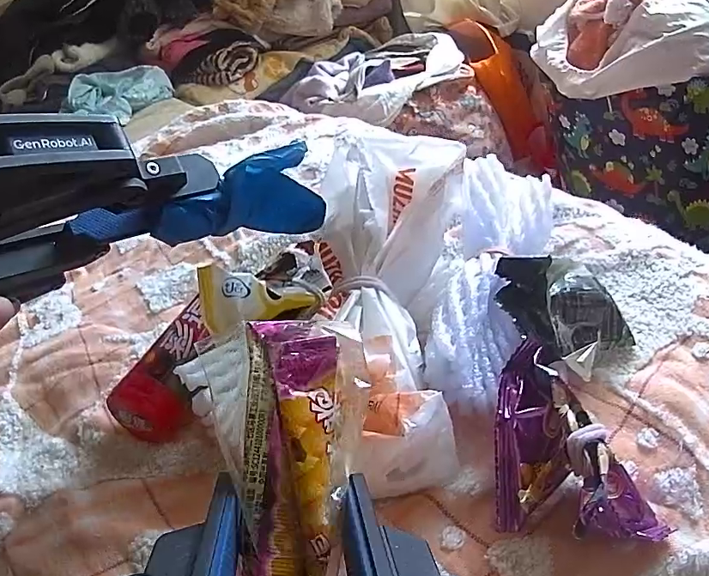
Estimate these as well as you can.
> the depth at the spot at (x=687, y=522)? Answer in a sentence.
From the lens, the spot at (x=687, y=522) is about 150 millimetres away.
> As seen in the photo, which lies farther from the camera: the spot at (x=257, y=314) or the spot at (x=240, y=48)? Answer in a sentence.
Seen from the camera, of the spot at (x=257, y=314) and the spot at (x=240, y=48) the further one is the spot at (x=240, y=48).
> Find which of the spot at (x=643, y=306) and the spot at (x=592, y=18) lies farther from the camera. Answer in a sentence.
Between the spot at (x=643, y=306) and the spot at (x=592, y=18), the greater distance from the camera belongs to the spot at (x=592, y=18).
> Say whether the spot at (x=559, y=131) sits closer to the lens than the spot at (x=605, y=423) does. Reply YES or NO.
NO
